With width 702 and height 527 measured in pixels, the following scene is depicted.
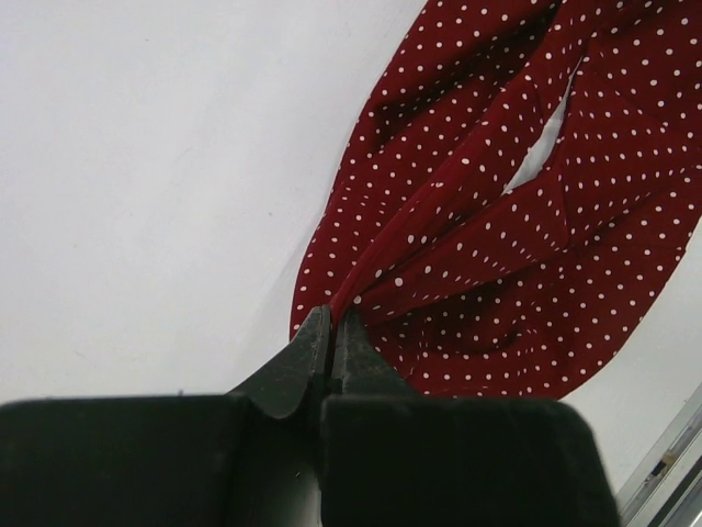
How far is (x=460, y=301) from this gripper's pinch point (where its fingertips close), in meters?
0.148

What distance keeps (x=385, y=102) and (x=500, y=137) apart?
0.091m

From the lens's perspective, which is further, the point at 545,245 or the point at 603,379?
the point at 603,379

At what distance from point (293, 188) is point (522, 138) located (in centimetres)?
16.9

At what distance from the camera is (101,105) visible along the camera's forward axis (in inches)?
14.27

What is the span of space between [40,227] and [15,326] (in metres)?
0.091

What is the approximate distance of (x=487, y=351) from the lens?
27.5 centimetres

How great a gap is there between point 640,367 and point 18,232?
1.670 feet

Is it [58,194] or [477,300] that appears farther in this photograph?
[58,194]

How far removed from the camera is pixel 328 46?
0.328m

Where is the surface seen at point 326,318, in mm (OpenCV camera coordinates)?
(-8, 15, 129)

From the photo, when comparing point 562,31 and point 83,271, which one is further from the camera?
point 83,271

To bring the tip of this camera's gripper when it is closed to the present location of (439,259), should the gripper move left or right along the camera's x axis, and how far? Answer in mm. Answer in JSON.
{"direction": "right", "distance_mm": 48}

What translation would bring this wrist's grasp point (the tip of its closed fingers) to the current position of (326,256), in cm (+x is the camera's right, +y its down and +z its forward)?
(-1.2, -2.5, 13.5)

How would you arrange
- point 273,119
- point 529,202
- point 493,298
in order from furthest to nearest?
point 273,119, point 493,298, point 529,202

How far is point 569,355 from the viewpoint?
0.273 meters

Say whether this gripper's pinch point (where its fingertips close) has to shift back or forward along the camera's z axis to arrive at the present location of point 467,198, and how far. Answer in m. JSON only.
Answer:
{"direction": "forward", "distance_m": 0.069}

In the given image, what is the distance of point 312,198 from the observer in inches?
12.94

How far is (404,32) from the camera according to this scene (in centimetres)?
31.7

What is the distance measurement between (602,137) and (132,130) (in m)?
0.353

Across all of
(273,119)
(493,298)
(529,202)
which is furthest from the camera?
(273,119)

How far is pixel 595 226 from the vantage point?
0.872 feet

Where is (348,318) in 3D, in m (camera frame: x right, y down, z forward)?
(-0.002, 0.015, 0.128)

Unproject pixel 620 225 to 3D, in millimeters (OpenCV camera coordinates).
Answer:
(171, -28, 273)

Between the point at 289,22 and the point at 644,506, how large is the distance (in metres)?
0.433

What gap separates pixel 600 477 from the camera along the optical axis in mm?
31

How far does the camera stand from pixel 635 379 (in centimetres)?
28.7
